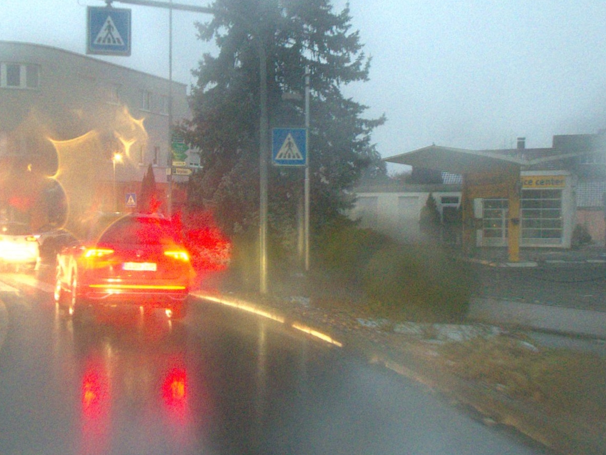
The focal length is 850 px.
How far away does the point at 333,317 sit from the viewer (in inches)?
539

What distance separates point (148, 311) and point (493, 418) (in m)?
6.42

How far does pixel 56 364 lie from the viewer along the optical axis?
919cm

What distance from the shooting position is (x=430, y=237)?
162 feet

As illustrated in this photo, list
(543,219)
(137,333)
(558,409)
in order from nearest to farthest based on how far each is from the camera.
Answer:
(558,409) → (137,333) → (543,219)

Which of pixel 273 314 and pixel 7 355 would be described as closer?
pixel 7 355

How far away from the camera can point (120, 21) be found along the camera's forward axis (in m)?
16.0

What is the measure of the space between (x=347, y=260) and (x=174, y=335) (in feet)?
32.2

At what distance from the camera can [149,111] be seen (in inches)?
2272

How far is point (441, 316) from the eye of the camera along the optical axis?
47.9 ft

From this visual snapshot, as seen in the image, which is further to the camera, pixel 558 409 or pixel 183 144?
pixel 183 144

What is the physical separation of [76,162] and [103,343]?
1526 inches

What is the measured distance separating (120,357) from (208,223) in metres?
16.1

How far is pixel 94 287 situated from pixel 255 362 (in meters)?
6.00

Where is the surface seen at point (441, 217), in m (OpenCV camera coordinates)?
(7.79, -0.56, 49.16)

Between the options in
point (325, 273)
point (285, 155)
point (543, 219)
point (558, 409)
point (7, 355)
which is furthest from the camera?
point (543, 219)

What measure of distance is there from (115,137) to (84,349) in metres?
42.3

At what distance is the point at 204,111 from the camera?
28.1 m

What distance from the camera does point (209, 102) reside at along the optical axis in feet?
101

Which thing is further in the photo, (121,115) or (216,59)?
(121,115)

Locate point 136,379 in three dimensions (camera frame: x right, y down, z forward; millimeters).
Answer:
(-2424, 2103, 12282)

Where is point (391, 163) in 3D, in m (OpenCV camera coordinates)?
(3.91, -2.68, 38.18)

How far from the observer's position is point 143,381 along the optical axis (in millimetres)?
12371
